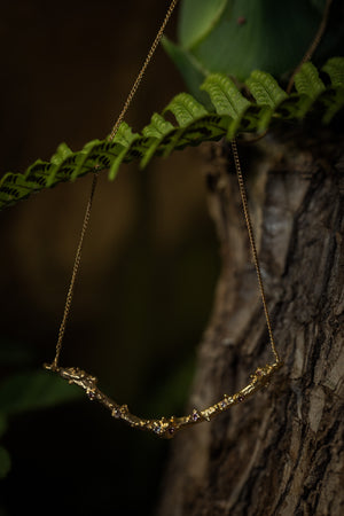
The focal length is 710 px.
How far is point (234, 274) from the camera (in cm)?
22.0
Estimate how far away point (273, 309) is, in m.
0.19
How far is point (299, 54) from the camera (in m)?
0.18
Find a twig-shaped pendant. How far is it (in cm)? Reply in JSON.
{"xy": [173, 421], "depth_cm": 17.9}
